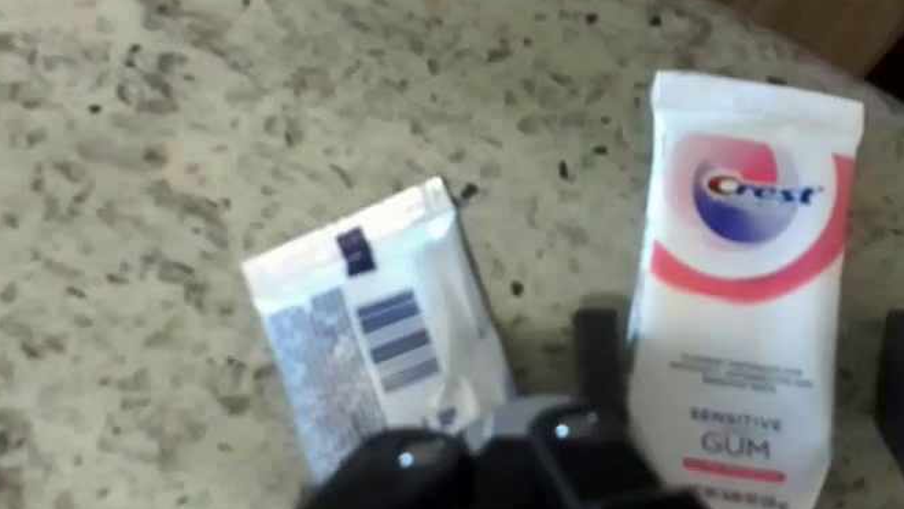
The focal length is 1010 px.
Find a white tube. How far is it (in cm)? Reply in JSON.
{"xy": [755, 140], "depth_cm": 17.5}
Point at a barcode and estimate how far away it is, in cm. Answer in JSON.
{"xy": [395, 332], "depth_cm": 16.9}
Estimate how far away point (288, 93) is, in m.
0.177
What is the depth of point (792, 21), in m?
1.043
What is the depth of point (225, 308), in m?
0.172
